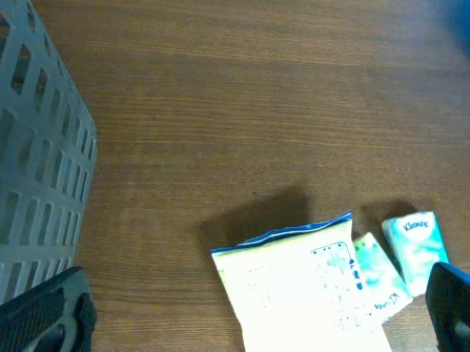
Say whether the grey slotted basket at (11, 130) is less than 0.097 metres from the pincer tips. (yes/no)
Answer:
no
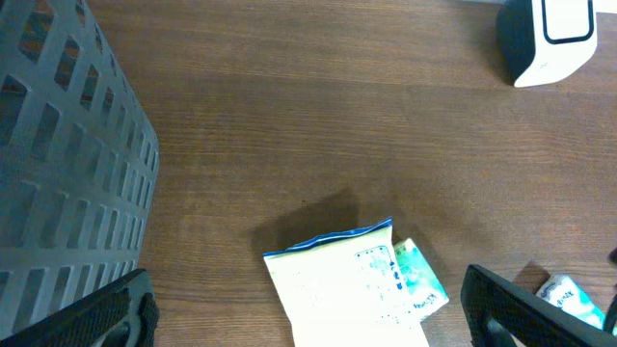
Say whether the grey slotted basket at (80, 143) is less than 0.3 metres from the pincer tips. (yes/no)
Answer:
yes
